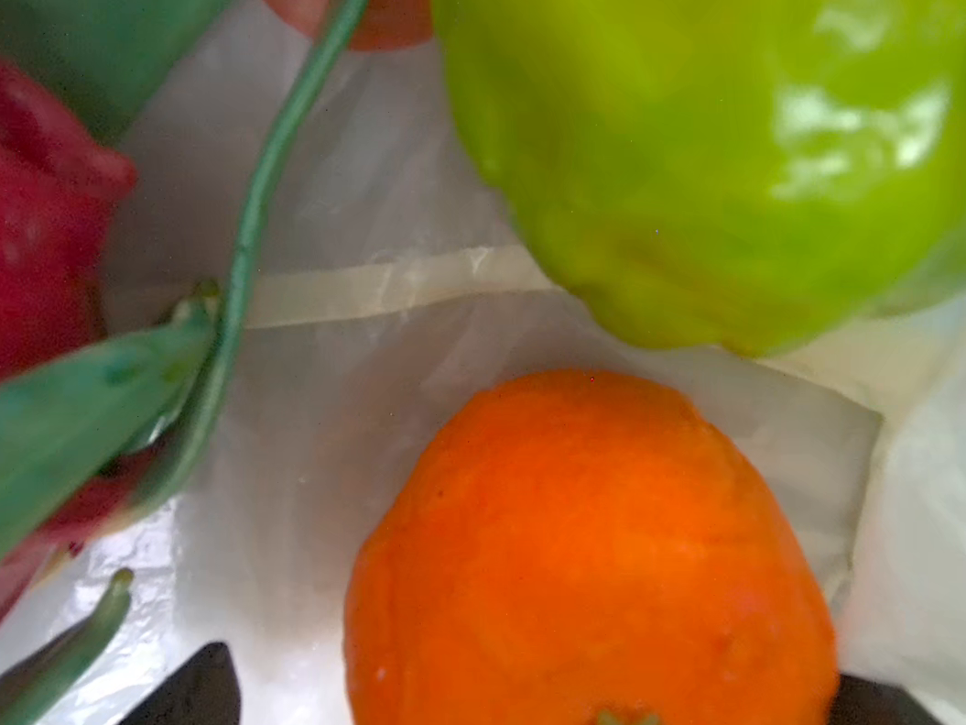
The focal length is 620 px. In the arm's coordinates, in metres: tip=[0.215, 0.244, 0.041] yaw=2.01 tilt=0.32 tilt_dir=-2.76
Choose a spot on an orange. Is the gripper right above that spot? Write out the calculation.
Orange: at (581, 580)
Spot straight below the gripper: (520, 673)
Error right in the picture ≈ 0.007 m
Error up in the picture ≈ 0.022 m
Picture right, in the arm's axes = (cos(yaw), sin(yaw)) = (cos(2.01), sin(2.01)) = (-0.425, 0.905)
Picture up, in the arm's axes = (-sin(yaw), cos(yaw)) = (-0.905, -0.425)
Move = error right * picture right + error up * picture up = 0.007 * (-0.425, 0.905) + 0.022 * (-0.905, -0.425) = (-0.023, -0.003) m
Goal = tip + move = (0.215, 0.244) + (-0.023, -0.003) = (0.192, 0.241) m
Distance to move = sqrt((-0.023)^2 + (-0.003)^2) = 0.023 m
Lined up (within 0.02 m)? 0.023 >= 0.02, so no
